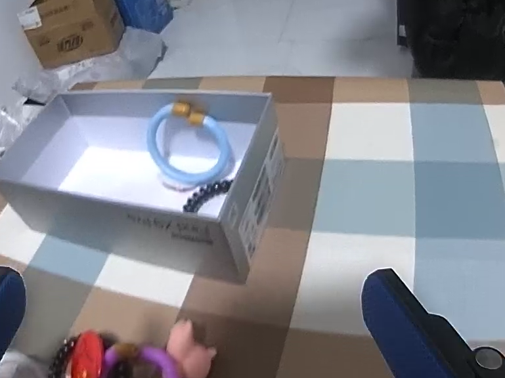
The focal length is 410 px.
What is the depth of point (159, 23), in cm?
145.4
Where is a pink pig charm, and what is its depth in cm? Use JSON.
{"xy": [193, 359], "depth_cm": 17.7}
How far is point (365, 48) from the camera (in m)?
1.072
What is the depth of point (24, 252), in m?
0.283
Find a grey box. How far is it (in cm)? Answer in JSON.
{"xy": [80, 175], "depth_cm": 33.2}
